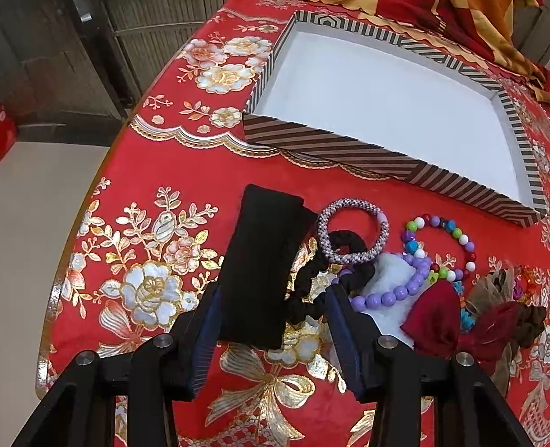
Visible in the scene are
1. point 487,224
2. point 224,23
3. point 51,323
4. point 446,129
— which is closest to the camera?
point 51,323

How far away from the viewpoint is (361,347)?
77 mm

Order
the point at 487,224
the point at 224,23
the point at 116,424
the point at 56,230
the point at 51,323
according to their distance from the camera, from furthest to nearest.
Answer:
the point at 56,230 > the point at 224,23 > the point at 487,224 > the point at 51,323 > the point at 116,424

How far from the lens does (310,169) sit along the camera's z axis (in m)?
0.23

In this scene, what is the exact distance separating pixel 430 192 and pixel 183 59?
1.005 ft

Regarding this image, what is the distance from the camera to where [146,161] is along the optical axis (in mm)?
222

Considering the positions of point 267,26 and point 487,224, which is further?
point 267,26

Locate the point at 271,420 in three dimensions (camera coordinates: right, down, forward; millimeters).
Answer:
(-2, 137, 152)

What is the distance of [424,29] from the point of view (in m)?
0.35

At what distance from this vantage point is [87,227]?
0.19 meters

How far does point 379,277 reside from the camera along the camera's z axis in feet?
0.52

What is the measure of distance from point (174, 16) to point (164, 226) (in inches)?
35.50

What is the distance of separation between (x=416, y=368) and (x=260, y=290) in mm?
109

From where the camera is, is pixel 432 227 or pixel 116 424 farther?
pixel 432 227

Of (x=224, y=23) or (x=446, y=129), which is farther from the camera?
(x=224, y=23)

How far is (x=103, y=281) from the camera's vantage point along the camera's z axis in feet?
0.60

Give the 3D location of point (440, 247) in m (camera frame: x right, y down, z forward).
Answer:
(0.142, 0.020, 0.202)

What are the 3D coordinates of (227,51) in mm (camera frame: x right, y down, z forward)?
(-60, -218, 291)

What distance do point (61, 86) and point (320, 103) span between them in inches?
55.41

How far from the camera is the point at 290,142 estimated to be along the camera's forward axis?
218 millimetres

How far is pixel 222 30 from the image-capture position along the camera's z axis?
1.005 ft

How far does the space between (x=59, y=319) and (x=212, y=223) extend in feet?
0.53

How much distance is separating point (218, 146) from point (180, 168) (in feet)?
0.13
